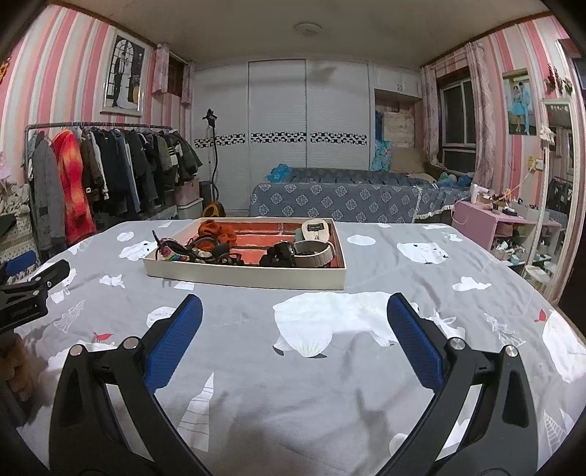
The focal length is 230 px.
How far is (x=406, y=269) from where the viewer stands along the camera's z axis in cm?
33.6

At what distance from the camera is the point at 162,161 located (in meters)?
1.899

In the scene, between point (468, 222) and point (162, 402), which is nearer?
point (162, 402)

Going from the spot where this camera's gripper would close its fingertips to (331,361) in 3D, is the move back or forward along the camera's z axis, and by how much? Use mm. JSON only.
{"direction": "forward", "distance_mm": 56}

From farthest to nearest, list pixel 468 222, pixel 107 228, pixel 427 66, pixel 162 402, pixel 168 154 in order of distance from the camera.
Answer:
1. pixel 427 66
2. pixel 168 154
3. pixel 107 228
4. pixel 468 222
5. pixel 162 402

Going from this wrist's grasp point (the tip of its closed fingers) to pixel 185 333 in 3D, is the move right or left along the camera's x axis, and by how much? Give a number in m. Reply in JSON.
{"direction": "left", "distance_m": 0.046}

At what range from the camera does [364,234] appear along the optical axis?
1.644 feet

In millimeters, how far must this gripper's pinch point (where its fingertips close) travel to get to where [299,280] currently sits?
176

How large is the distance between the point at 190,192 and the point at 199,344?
9.900 feet

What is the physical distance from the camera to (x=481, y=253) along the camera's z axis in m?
0.349

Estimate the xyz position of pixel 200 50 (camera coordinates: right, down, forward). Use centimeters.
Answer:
(-140.1, -278.3, 238.2)

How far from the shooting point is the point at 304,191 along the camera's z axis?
156.9 cm

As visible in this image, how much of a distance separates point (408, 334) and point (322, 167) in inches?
140.54

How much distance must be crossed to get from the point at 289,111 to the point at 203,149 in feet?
5.040

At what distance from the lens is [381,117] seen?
10.468 ft

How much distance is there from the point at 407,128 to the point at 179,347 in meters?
4.123

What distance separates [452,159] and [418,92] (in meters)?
1.336

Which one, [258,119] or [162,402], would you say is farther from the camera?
[258,119]

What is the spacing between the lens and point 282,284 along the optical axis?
30.8cm

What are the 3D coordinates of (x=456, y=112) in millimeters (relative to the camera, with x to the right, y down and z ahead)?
(2400, -1758, 2305)

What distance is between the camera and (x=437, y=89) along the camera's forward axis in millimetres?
2451

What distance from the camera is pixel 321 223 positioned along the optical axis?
1.488 ft

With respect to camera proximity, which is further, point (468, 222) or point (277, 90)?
point (277, 90)

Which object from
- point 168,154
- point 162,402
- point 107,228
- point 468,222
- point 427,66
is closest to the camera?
point 162,402

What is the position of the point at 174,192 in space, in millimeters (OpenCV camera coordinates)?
(-1525, -528, 2601)

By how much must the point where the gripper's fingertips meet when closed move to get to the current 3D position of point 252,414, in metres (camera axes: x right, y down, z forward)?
(-0.032, 0.103, 0.001)

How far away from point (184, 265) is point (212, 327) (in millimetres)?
126
